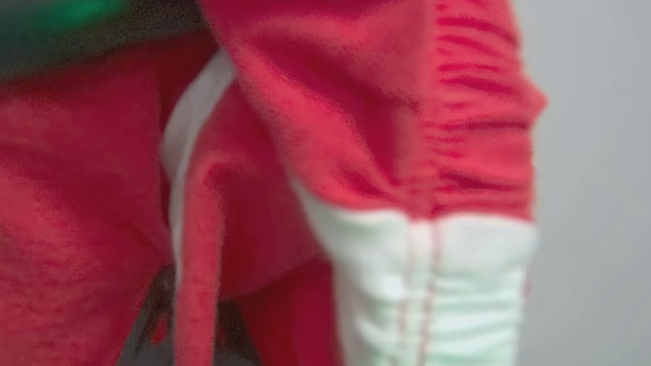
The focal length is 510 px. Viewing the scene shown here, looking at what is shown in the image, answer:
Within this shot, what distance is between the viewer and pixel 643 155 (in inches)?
21.01

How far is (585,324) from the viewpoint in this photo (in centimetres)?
59.8

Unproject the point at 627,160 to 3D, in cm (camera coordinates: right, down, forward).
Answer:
(26.9, -1.7, 53.9)

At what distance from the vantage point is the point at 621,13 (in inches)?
20.01

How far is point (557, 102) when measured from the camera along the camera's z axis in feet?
1.791

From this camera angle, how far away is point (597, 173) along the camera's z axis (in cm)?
55.1

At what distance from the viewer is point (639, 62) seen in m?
0.514

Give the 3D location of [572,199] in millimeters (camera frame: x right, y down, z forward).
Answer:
(236, 20, 567)

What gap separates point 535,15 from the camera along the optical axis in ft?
1.741

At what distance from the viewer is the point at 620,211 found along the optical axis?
554 millimetres

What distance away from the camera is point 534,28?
534mm

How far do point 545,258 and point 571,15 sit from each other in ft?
0.775

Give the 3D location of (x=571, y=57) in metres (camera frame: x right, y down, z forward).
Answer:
(0.213, -0.110, 0.532)
